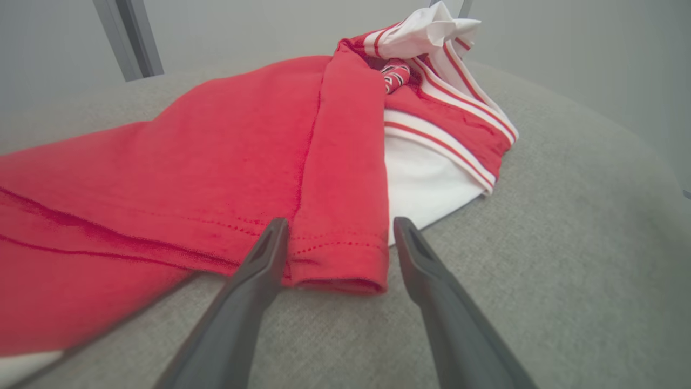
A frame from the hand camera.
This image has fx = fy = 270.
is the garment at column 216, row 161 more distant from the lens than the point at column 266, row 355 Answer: yes
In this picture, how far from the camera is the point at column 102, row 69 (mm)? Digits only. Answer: 431
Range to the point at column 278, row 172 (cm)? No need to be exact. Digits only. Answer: 14
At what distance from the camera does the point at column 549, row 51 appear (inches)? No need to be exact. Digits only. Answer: 30
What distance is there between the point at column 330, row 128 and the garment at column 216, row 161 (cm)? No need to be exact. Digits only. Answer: 6
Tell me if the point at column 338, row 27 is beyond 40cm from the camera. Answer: yes
